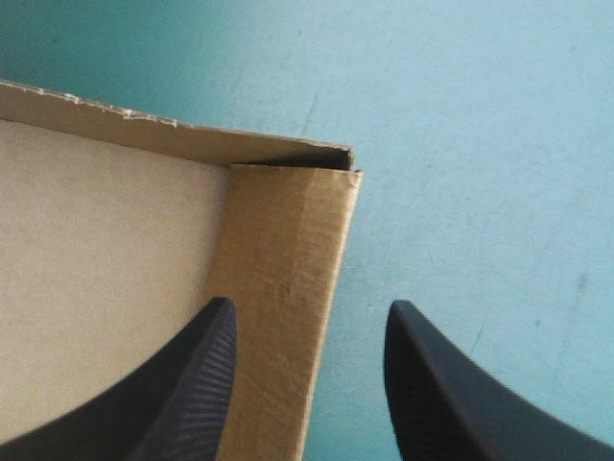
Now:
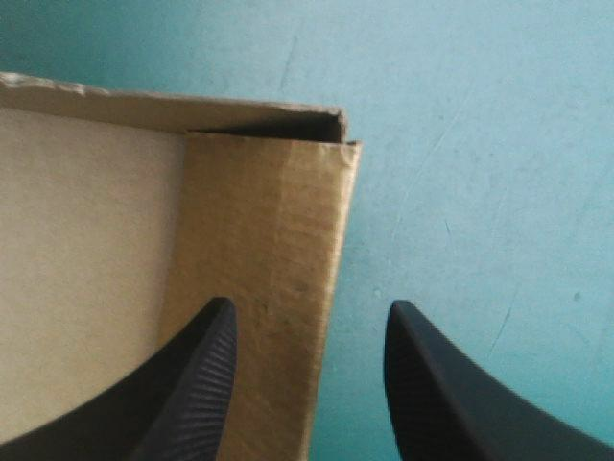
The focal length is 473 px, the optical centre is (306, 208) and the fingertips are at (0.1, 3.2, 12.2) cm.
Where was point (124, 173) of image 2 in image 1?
[174, 195]
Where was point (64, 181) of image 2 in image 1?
[125, 199]
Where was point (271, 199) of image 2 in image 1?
[297, 210]
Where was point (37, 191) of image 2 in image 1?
[103, 206]
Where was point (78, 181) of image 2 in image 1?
[136, 200]
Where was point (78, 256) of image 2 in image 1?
[130, 262]
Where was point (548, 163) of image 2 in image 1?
[515, 209]
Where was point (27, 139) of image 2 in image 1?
[100, 164]
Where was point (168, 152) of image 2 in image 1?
[210, 180]
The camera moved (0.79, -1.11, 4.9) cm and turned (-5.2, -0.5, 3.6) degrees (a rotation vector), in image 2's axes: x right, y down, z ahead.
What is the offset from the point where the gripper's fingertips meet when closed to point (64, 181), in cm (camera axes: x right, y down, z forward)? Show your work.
Same point in image 1: (125, 199)
Lens distortion: small
With the camera's turn undone = (125, 199) rotated by (5.2, 0.5, -3.6) degrees = (127, 167)
Disparity in x = 127 - 64 = 63 px
Pixels from centre = 127 - 306 = -179 px
Depth = (focal length * move right - pixels from centre * move ahead) / disparity = (473 * 0.79 - (-179) * 4.9) / 63 = (373.67 - (-877.1)) / 63 = 1250.77 / 63 = 19.9 cm
Right of the camera = (x - centre x) * depth / focal length = (64 - 306) * 19.9 / 473 = -10.2 cm
Down from the camera = (y - centre y) * depth / focal length = (181 - 208) * 19.9 / 473 = -1.1 cm
From the fingertips = (right, down, depth) - fingertips = (-10.2, -1.1, 19.9) - (0.1, 3.2, 12.2) = (-10.3, -4.3, 7.7) cm
Would the fingertips close on that exact spot? no
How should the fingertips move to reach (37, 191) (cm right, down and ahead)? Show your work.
Same point in image 1: (103, 206)
Lens distortion: small
With the camera's turn undone = (103, 206) rotated by (5.2, 0.5, -3.6) degrees = (106, 176)
Disparity in x = 106 - 37 = 69 px
Pixels from centre = 106 - 306 = -200 px
Depth = (focal length * move right - pixels from centre * move ahead) / disparity = (473 * 0.79 - (-200) * 4.9) / 69 = (373.67 - (-980)) / 69 = 1353.67 / 69 = 19.6 cm
Right of the camera = (x - centre x) * depth / focal length = (37 - 306) * 19.6 / 473 = -11.1 cm
Down from the camera = (y - centre y) * depth / focal length = (191 - 208) * 19.6 / 473 = -0.7 cm
From the fingertips = (right, down, depth) - fingertips = (-11.1, -0.7, 19.6) - (0.1, 3.2, 12.2) = (-11.2, -3.9, 7.4) cm
Would the fingertips close on that exact spot? no
